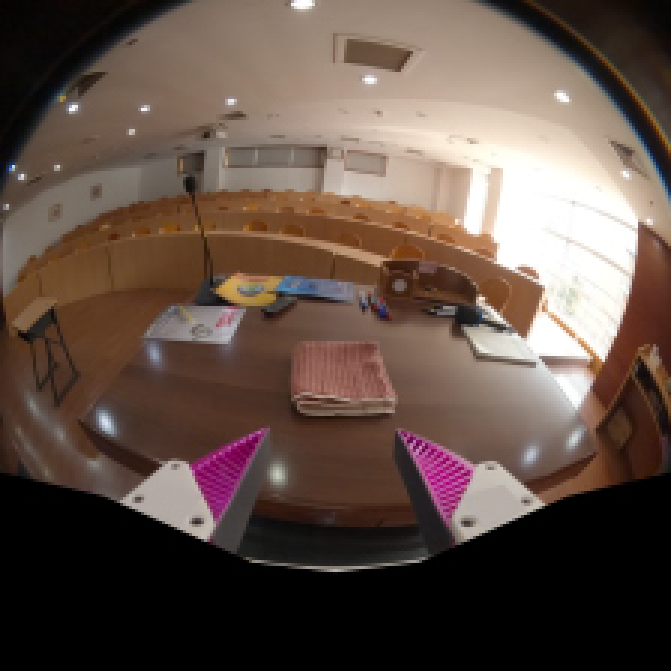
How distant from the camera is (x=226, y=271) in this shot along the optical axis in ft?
9.164

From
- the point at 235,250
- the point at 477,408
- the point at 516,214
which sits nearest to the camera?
the point at 477,408

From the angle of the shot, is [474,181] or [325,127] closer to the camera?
[325,127]

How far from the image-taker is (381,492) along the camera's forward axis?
0.329m

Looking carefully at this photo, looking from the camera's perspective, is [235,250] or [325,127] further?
[325,127]

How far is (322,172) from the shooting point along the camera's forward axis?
20.501 feet

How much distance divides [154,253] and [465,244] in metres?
4.636

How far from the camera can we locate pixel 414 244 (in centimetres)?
304.8

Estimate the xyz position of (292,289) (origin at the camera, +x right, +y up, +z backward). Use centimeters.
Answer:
(-15.7, 16.2, -92.0)

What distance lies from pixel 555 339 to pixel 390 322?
152.79 inches

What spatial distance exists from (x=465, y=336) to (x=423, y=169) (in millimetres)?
7450

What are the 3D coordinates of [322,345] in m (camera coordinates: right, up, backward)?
(-0.030, -0.025, -0.574)

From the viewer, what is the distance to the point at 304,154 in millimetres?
5973

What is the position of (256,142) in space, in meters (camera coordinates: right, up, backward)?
(-1.973, 4.753, -4.940)

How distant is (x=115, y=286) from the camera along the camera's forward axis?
9.241ft

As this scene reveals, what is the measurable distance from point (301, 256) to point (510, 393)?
2200 mm

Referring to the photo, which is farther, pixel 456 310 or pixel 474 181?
pixel 474 181

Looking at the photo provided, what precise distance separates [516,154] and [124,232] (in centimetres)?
666.7

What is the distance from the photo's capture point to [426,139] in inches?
131.83

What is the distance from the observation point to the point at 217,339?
612 millimetres

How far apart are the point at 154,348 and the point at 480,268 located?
3005 millimetres

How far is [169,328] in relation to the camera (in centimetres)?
62.6

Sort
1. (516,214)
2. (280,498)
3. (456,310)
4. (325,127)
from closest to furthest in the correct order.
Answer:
(280,498) < (456,310) < (325,127) < (516,214)
